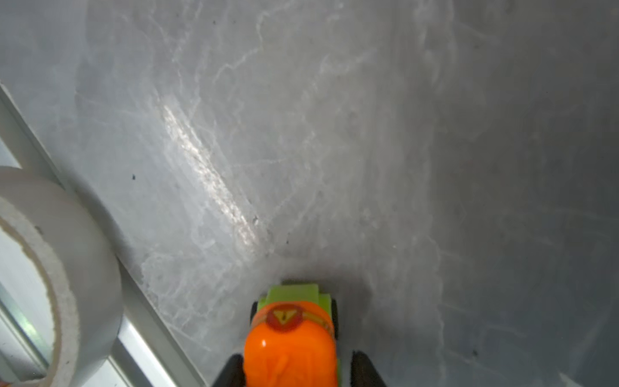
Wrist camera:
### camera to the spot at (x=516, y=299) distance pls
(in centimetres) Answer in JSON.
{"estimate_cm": 10.7}

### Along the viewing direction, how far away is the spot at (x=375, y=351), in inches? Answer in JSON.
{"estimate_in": 4.4}

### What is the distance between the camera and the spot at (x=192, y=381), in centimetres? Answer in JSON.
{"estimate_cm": 11.5}

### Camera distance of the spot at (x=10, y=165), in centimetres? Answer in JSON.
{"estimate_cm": 10.6}

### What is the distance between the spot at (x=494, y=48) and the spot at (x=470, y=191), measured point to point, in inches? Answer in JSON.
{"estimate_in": 1.7}

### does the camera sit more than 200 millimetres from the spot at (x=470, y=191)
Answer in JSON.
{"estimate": false}

